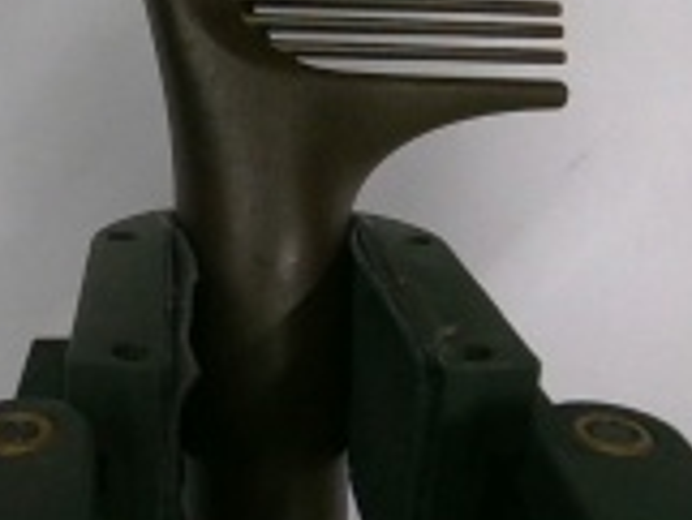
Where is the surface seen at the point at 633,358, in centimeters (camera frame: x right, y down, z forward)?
(4.5, 1.6, 15.8)

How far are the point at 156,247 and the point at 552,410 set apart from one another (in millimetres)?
43

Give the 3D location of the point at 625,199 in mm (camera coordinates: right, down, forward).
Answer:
(45, -10, 163)

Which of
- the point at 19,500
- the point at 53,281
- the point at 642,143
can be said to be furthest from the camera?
the point at 642,143

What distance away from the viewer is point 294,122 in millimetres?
101

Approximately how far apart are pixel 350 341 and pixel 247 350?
0.012 meters

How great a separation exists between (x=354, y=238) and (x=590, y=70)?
7.7 cm

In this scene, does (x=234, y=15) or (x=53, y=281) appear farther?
(x=53, y=281)

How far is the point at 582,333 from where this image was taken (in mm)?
157

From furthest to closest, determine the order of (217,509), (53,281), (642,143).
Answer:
1. (642,143)
2. (53,281)
3. (217,509)

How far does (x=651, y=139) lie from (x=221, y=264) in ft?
0.307

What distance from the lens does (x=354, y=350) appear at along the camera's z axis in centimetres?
10.3

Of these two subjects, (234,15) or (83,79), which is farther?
(83,79)

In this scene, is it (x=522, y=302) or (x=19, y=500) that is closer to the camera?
(x=19, y=500)

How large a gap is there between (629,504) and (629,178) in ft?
0.339

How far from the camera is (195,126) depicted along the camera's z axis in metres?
0.100

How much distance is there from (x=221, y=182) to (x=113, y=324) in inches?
0.95

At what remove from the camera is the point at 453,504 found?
0.081 metres

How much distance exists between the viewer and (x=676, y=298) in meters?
0.161

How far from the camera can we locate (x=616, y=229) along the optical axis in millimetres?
161

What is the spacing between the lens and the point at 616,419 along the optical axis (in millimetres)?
80

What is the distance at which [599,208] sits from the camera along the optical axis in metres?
0.162

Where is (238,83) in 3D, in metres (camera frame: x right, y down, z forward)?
(-0.012, -0.019, 0.100)
